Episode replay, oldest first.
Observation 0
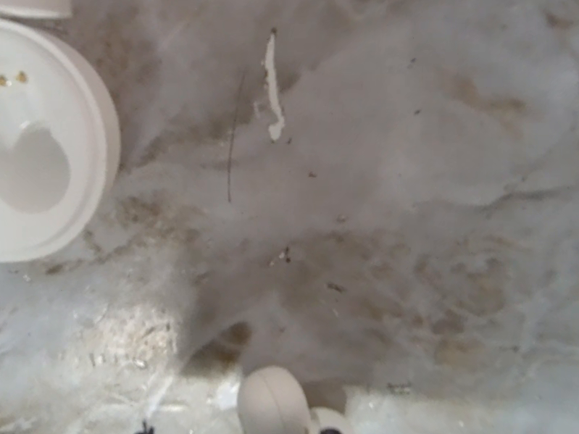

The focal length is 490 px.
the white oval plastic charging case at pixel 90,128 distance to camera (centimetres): 7.7
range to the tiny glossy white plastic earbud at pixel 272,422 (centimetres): 10.1
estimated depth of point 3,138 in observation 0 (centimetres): 7.8
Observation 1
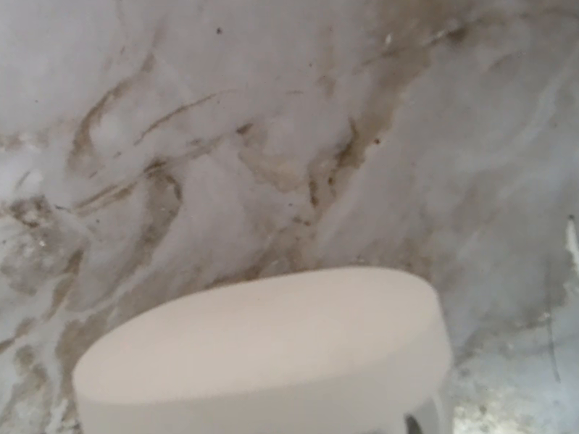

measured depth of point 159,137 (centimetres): 11.0
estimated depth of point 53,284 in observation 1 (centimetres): 12.1
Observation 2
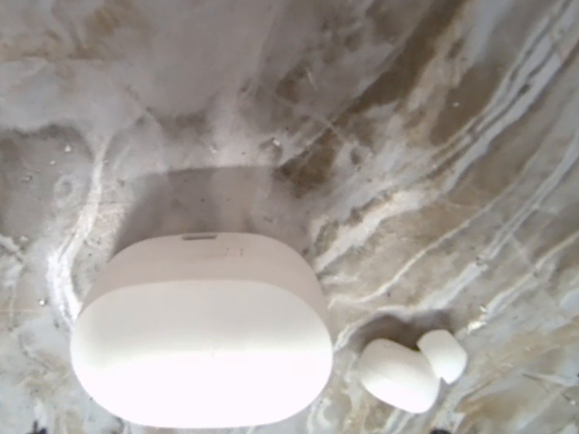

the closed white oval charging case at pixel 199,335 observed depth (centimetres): 10.6
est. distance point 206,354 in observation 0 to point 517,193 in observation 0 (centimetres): 7.2
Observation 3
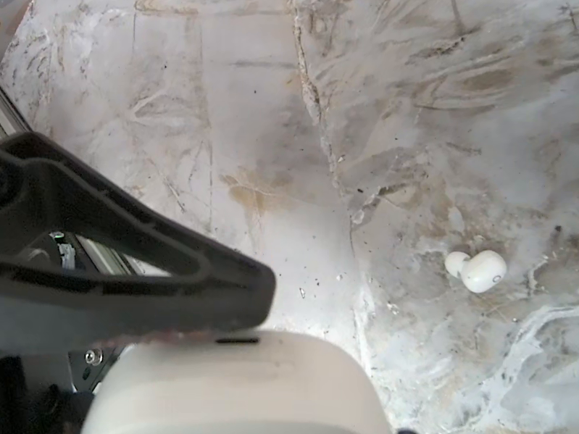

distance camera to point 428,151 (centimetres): 28.5
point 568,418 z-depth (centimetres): 24.5
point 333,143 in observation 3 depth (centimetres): 31.1
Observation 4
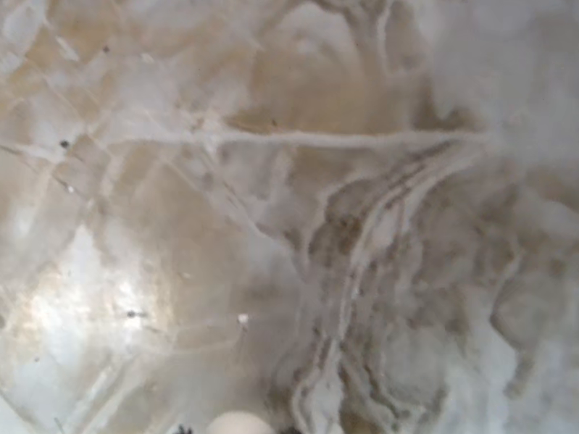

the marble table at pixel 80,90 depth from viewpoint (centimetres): 10.3
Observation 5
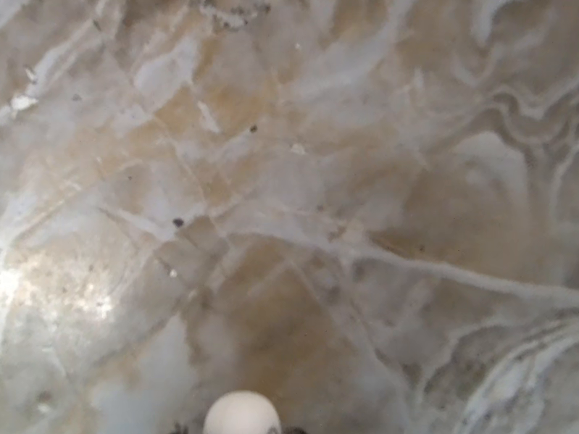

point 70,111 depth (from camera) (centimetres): 8.7
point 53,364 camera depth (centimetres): 9.8
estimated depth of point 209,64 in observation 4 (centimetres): 10.2
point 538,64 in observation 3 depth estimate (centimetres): 26.4
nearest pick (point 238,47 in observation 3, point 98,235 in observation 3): point 98,235 in observation 3
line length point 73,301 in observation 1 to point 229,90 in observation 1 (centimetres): 6.4
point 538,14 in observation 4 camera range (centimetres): 10.2
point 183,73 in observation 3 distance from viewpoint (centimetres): 37.5
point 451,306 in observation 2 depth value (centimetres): 13.7
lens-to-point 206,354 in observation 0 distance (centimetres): 11.1
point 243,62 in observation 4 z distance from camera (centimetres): 10.3
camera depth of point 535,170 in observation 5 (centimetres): 9.9
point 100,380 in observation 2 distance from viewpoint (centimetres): 11.1
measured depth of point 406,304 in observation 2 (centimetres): 13.7
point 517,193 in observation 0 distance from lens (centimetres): 10.1
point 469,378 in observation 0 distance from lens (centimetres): 11.4
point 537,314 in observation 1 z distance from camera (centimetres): 11.0
